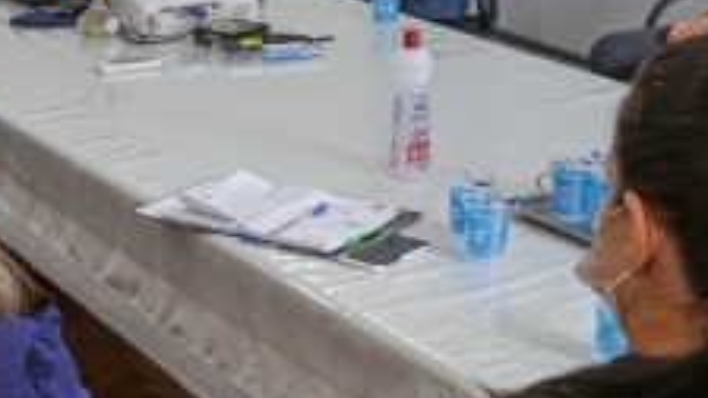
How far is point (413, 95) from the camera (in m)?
2.428
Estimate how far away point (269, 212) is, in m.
2.307
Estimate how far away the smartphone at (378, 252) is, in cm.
215.4
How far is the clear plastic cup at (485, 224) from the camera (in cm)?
213.7
